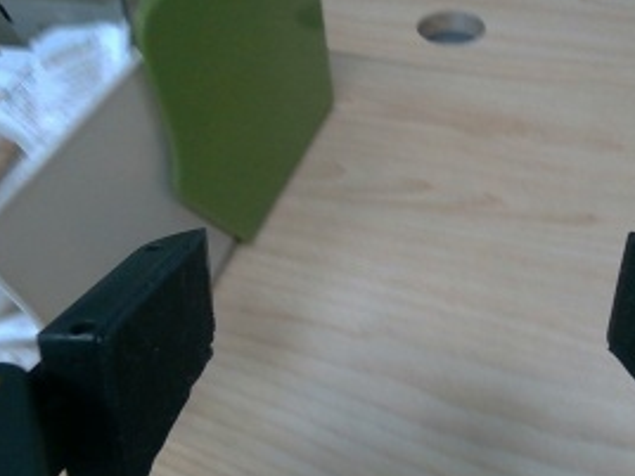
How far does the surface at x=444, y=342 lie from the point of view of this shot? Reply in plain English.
The surface at x=444, y=342 appears at a camera distance of 21.5 centimetres.
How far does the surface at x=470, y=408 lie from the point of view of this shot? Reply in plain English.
The surface at x=470, y=408 appears at a camera distance of 19.6 centimetres.
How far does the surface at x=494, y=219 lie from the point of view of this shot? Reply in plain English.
The surface at x=494, y=219 appears at a camera distance of 25.3 centimetres.
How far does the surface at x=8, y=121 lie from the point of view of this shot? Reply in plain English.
The surface at x=8, y=121 appears at a camera distance of 22.5 centimetres.
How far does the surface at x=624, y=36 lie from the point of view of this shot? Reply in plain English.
The surface at x=624, y=36 appears at a camera distance of 33.8 centimetres.
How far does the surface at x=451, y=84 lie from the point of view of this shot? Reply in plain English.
The surface at x=451, y=84 appears at a camera distance of 32.8 centimetres.
